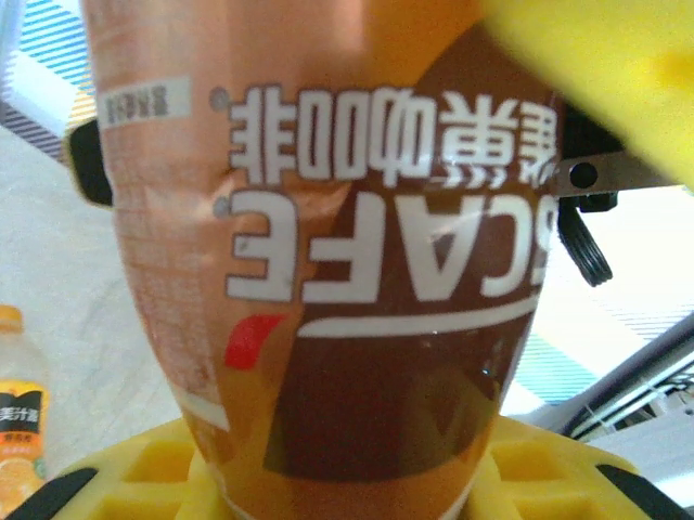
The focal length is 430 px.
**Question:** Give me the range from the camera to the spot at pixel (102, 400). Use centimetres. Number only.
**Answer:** 37.6

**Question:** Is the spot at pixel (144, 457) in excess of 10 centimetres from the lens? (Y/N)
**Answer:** N

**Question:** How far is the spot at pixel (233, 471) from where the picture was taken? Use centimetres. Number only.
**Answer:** 5.6

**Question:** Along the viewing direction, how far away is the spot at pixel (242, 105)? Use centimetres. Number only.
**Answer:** 4.6

